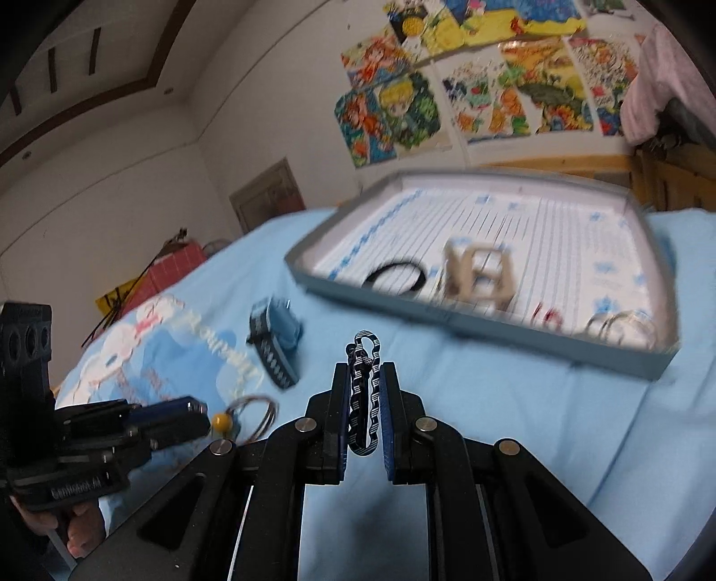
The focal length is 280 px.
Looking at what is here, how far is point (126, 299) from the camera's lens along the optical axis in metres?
1.494

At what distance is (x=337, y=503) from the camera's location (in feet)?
0.386

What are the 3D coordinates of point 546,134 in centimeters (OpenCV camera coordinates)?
(63.6, -57.4, 65.0)

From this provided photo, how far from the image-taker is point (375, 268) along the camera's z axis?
0.268m

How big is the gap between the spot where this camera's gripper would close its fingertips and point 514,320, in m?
0.094

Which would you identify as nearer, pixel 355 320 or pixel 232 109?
pixel 355 320

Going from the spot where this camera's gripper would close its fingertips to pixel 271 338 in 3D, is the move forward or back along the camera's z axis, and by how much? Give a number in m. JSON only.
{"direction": "forward", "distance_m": 0.074}

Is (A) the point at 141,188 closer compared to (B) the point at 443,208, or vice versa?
(B) the point at 443,208

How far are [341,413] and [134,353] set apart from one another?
0.347 meters

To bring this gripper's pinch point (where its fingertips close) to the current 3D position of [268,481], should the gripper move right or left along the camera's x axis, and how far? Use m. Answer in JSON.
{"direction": "left", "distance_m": 0.023}

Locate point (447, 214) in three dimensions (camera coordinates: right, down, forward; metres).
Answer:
(0.102, -0.102, 0.300)

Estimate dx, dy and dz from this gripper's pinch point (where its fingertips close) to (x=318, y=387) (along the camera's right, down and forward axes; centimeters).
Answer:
(-3.3, 2.9, 7.4)

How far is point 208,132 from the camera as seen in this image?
178.0cm

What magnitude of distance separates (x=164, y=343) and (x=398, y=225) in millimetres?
324

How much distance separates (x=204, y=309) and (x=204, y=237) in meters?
2.226

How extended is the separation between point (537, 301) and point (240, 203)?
2301 mm

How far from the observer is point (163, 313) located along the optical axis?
363mm

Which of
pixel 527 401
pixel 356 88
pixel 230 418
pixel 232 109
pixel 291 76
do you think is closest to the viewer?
pixel 527 401

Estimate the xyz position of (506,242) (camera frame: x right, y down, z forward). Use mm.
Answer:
(140, -57, 234)

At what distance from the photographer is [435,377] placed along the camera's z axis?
17.2 cm

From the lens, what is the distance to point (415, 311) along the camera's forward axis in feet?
0.641

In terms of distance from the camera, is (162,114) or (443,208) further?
(162,114)

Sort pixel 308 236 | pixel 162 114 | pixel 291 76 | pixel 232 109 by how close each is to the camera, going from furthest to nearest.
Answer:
pixel 162 114
pixel 232 109
pixel 291 76
pixel 308 236

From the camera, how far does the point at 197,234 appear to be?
205.7 centimetres

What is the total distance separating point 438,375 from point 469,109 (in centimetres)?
102.3

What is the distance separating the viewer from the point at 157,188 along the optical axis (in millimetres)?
1737

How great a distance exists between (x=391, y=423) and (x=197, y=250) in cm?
227.8
